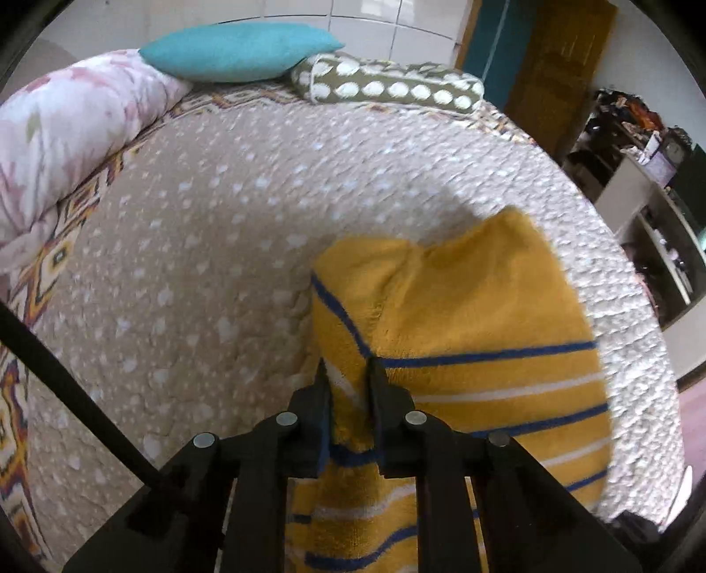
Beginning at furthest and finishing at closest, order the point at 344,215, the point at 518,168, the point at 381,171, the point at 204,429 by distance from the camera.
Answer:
the point at 518,168 > the point at 381,171 > the point at 344,215 > the point at 204,429

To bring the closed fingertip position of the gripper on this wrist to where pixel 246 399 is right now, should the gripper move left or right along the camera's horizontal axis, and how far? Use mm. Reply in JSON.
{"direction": "left", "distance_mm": 64}

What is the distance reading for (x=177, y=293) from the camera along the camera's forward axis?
182mm

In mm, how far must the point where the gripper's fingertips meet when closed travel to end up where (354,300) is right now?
32

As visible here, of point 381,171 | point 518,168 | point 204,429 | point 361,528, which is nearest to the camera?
point 361,528

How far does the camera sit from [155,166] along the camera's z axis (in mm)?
275

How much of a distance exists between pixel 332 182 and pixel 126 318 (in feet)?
0.794

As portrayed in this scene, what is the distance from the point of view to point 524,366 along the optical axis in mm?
116

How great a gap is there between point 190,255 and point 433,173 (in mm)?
297

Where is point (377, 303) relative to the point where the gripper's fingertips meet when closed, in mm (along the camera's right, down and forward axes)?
(13, -31, 1)

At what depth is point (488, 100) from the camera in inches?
86.63

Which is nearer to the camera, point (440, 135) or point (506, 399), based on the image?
point (506, 399)

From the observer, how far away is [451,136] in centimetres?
40.1

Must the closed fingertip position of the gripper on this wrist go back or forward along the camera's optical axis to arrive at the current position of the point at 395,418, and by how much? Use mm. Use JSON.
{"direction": "back", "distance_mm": 51}

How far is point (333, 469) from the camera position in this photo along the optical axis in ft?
0.311

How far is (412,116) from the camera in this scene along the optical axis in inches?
16.76

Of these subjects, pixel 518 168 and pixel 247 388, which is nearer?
pixel 247 388

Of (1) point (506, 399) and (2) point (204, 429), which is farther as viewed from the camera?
(2) point (204, 429)

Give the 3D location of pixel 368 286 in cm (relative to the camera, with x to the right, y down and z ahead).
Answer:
(0.9, -0.5, 13.9)

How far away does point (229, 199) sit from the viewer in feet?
0.805

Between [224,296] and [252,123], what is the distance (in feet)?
1.083

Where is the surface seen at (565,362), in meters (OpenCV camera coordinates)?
(0.124, 0.039, 0.117)

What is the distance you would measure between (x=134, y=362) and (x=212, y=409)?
0.075 metres

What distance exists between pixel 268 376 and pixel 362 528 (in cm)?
10.8

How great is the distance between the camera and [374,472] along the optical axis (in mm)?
91

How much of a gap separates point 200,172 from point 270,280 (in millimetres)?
198

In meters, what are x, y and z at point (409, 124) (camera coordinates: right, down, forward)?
(0.101, -0.299, 0.398)
